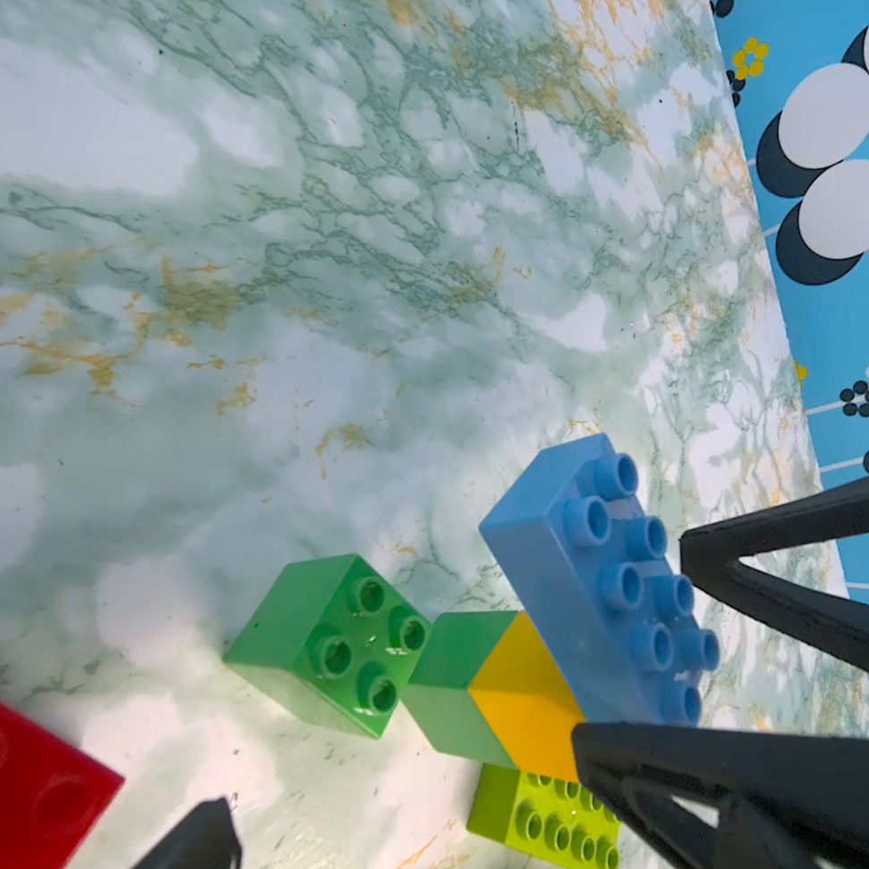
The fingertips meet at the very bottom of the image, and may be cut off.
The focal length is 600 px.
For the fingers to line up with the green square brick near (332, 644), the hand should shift 3.1 centimeters left.
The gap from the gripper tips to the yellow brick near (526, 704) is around 6.4 centimeters.
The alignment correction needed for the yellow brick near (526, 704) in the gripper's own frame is 1.7 centimeters right and 2.9 centimeters down.
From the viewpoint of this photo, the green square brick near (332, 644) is 14.3 centimeters away.
